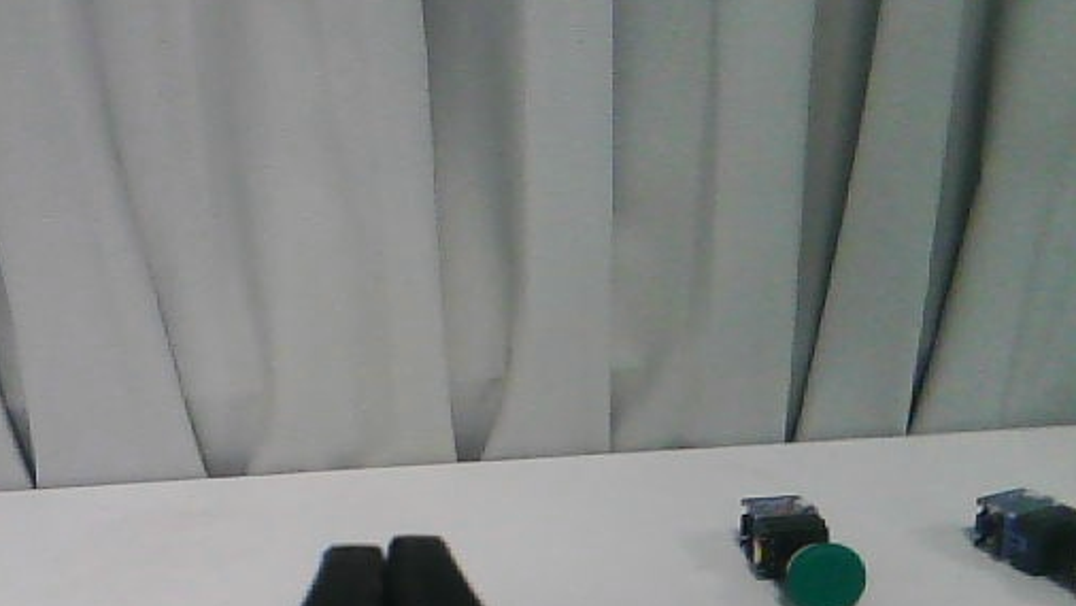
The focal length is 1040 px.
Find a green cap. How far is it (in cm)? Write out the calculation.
Location: (821, 583)
Edges: (785, 579), (864, 579)
Size in pixels = 864 - 785 = 79 px
Physical size ≈ 3.7 cm
Distance = focal length · physical size / size in pixels = 1040 · 3.7 / 79 = 48.7 cm
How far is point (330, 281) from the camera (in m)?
0.637
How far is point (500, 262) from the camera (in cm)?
64.2
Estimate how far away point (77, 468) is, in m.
0.682
